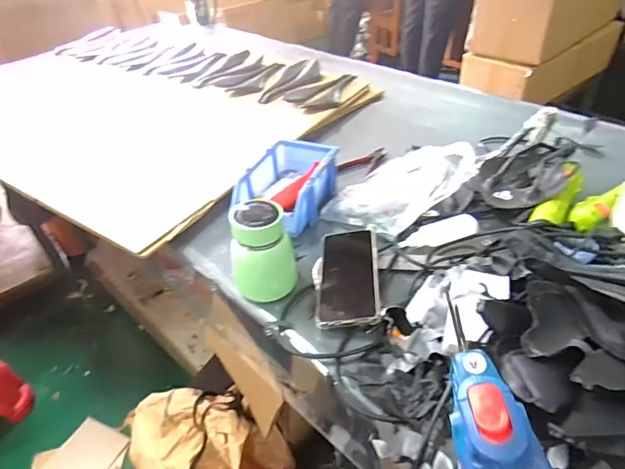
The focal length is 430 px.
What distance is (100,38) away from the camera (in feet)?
4.837

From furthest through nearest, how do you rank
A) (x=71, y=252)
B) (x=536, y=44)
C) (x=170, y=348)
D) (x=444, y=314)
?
1. (x=71, y=252)
2. (x=536, y=44)
3. (x=170, y=348)
4. (x=444, y=314)

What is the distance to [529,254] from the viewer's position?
0.486m

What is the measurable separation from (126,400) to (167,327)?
1.359 ft

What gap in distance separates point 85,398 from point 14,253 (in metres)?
0.751

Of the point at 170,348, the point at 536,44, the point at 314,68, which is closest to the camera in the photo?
the point at 314,68

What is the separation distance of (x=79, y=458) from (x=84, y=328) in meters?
0.657

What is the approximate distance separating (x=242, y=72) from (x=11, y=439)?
1331 mm

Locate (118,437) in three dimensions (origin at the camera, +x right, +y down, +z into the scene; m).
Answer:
(-0.595, 0.621, 1.305)

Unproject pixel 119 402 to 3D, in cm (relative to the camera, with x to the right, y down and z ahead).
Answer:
(-70.5, 61.6, 156.3)

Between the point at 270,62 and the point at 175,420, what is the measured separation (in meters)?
0.990

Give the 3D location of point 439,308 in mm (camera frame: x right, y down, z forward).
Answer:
(152, 89, 511)

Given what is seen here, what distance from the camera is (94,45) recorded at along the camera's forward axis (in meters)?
1.445

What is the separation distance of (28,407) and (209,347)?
64.3cm

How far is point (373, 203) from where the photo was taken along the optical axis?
65.4cm

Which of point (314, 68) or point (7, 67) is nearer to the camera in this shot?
point (314, 68)

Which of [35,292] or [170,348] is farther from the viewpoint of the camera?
[35,292]

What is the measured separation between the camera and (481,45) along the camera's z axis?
6.190ft

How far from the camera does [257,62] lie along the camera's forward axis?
121.9 cm

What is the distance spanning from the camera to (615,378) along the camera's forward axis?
388 millimetres

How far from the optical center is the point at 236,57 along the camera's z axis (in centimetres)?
124.8

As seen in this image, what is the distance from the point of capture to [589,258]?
0.555 metres

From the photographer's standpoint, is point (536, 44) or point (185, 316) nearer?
point (185, 316)
